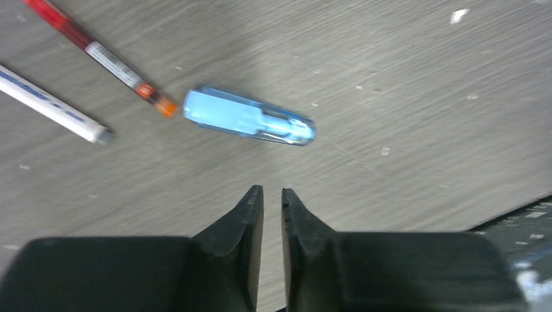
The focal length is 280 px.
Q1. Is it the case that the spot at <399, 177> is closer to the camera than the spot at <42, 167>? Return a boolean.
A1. False

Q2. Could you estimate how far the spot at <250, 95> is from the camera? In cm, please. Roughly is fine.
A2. 19 cm

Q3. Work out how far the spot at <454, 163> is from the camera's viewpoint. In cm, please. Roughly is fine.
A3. 24 cm

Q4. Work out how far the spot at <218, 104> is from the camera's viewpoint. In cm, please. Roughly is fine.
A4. 18 cm

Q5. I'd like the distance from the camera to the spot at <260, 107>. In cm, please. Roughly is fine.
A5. 19 cm

